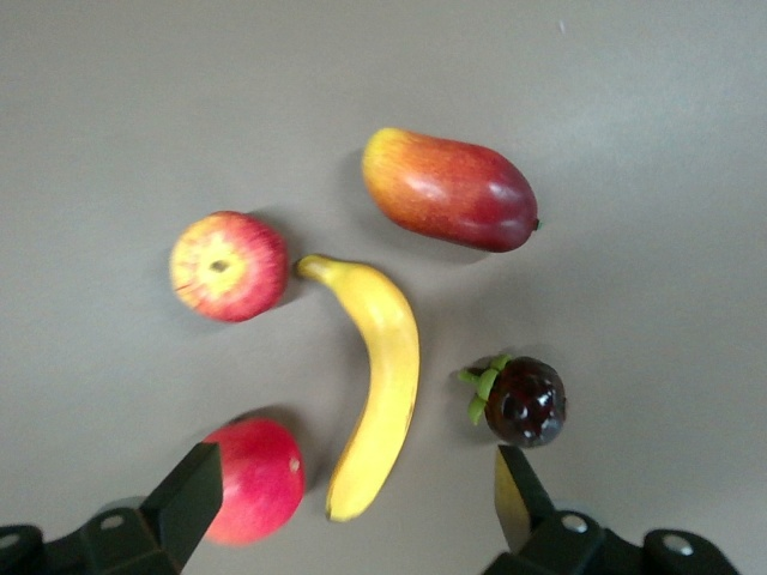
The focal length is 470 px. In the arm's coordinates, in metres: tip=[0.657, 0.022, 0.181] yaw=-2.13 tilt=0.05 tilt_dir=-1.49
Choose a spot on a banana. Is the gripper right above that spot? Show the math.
Banana: pixel (378, 388)
Spot straight below the gripper: (365, 360)
Gap right in the picture: about 0.009 m
Gap up in the picture: about -0.012 m
Picture right, in the arm's axes = (cos(yaw), sin(yaw)) = (cos(-2.13), sin(-2.13)) = (-0.531, -0.848)
Picture up, in the arm's axes = (-sin(yaw), cos(yaw)) = (0.848, -0.531)
Move = gap right * picture right + gap up * picture up = 0.009 * (-0.531, -0.848) + (-0.012) * (0.848, -0.531) = (-0.015, -0.001) m
Goal = tip + move = (0.657, 0.022) + (-0.015, -0.001) = (0.642, 0.021) m
Length of the move = sqrt((-0.015)^2 + (-0.001)^2) = 0.015 m
Lined up (within 0.02 m)? 0.015 < 0.02, so yes
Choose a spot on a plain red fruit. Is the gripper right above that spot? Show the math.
Plain red fruit: pixel (254, 479)
Spot straight below the gripper: (365, 360)
Gap right in the picture: about -0.069 m
Gap up in the picture: about -0.061 m
Picture right, in the arm's axes = (cos(yaw), sin(yaw)) = (cos(-2.13), sin(-2.13)) = (-0.531, -0.848)
Picture up, in the arm's axes = (-sin(yaw), cos(yaw)) = (0.848, -0.531)
Move = gap right * picture right + gap up * picture up = -0.069 * (-0.531, -0.848) + (-0.061) * (0.848, -0.531) = (-0.015, 0.091) m
Goal = tip + move = (0.657, 0.022) + (-0.015, 0.091) = (0.642, 0.113) m
Length of the move = sqrt((-0.015)^2 + 0.091^2) = 0.092 m
Lined up (within 0.02 m)? 0.092 >= 0.02, so no
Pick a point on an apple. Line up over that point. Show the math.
Apple: pixel (229, 265)
Spot straight below the gripper: (365, 360)
Gap right in the picture: about -0.078 m
Gap up in the picture: about 0.072 m
Picture right, in the arm's axes = (cos(yaw), sin(yaw)) = (cos(-2.13), sin(-2.13)) = (-0.531, -0.848)
Picture up, in the arm's axes = (-sin(yaw), cos(yaw)) = (0.848, -0.531)
Move = gap right * picture right + gap up * picture up = -0.078 * (-0.531, -0.848) + 0.072 * (0.848, -0.531) = (0.102, 0.028) m
Goal = tip + move = (0.657, 0.022) + (0.102, 0.028) = (0.759, 0.050) m
Length of the move = sqrt(0.102^2 + 0.028^2) = 0.106 m
Lined up before moving (within 0.02 m)? 0.106 >= 0.02, so no
